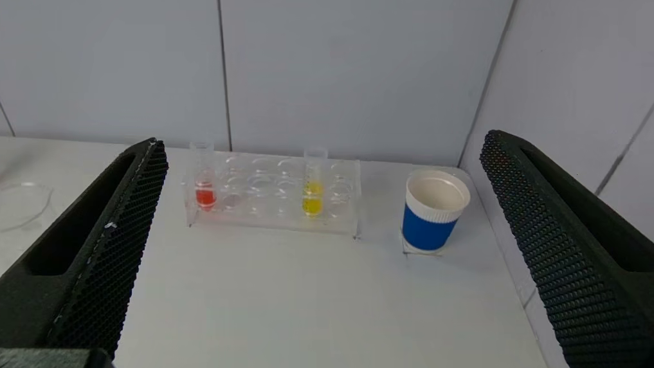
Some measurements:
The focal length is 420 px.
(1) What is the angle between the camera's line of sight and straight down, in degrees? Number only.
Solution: 49
